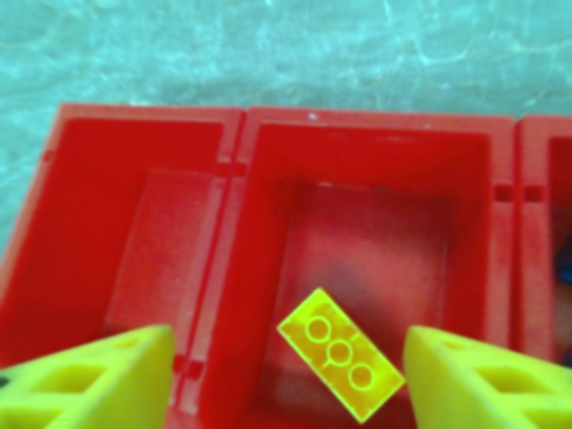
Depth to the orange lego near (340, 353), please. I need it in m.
I'd say 0.182 m.
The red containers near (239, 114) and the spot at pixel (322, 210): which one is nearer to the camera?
The red containers near (239, 114), it seems.
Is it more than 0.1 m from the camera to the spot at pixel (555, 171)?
yes
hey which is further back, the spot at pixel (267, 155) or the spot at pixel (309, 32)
I'd go with the spot at pixel (309, 32).
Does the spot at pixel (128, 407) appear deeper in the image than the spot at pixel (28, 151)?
no
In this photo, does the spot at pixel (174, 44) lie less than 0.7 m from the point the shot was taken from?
yes
